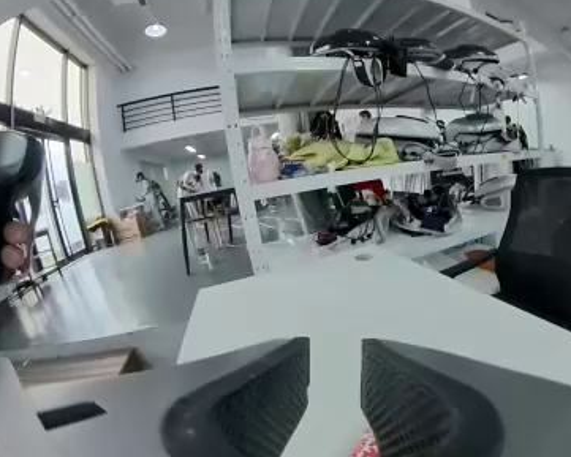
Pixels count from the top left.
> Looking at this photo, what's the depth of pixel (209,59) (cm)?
614.2 cm
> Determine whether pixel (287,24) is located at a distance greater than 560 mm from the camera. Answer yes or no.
yes
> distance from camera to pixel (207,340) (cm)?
48.1 cm
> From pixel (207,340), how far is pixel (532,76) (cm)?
228.4 cm
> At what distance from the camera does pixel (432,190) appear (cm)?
130.5 cm
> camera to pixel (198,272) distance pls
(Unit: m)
2.339 m
